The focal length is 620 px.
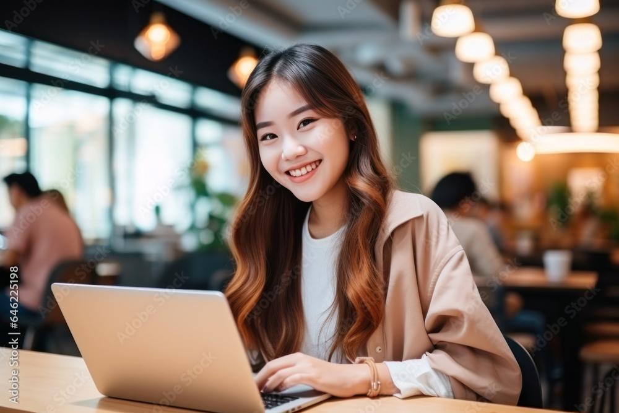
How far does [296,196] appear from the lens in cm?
143

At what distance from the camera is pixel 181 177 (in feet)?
20.6

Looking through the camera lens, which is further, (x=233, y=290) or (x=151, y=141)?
(x=151, y=141)

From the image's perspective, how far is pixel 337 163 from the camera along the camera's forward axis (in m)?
1.40

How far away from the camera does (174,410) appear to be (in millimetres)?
1089

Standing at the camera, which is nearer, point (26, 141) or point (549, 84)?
point (26, 141)

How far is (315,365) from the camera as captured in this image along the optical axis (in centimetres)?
114

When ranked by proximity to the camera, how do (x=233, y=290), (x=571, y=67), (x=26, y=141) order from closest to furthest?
(x=233, y=290), (x=26, y=141), (x=571, y=67)

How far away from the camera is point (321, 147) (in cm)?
135

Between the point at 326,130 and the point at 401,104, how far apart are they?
32.4ft

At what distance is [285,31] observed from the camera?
6590 mm

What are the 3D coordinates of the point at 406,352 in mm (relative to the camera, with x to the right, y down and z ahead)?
(199, 300, 1272)

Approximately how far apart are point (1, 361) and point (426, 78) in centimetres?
845

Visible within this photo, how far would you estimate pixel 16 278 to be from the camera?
3145mm

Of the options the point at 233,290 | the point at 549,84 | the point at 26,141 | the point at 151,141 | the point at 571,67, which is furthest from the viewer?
the point at 549,84

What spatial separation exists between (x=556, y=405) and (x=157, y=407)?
3.51 metres

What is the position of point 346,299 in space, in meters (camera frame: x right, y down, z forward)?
(0.08, 0.21, 1.37)

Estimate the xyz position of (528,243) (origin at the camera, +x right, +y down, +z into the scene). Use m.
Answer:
(2.16, 0.37, 6.12)

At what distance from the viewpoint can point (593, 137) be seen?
885cm

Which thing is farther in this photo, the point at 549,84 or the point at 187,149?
the point at 549,84

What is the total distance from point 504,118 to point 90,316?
1051cm

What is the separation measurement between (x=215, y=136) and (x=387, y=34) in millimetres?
2476

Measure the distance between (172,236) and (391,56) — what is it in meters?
3.25
